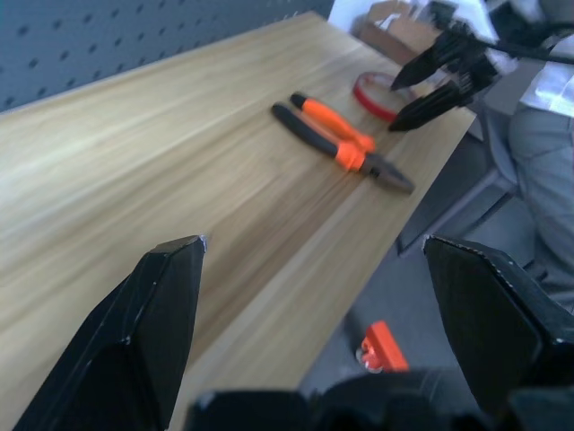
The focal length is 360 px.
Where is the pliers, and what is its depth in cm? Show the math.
Pixel: (314, 121)
Opposite edges: (295, 109), (411, 190)
Size in pixels = √((411 - 295)² + (190 - 109)²) = 141 px
Physical size ≈ 14.6 cm
Depth = focal length · physical size / size in pixels = 360 · 14.6 / 141 = 37.3 cm
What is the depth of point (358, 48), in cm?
51.2
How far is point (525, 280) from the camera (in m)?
0.07
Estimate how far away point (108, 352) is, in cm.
6.1
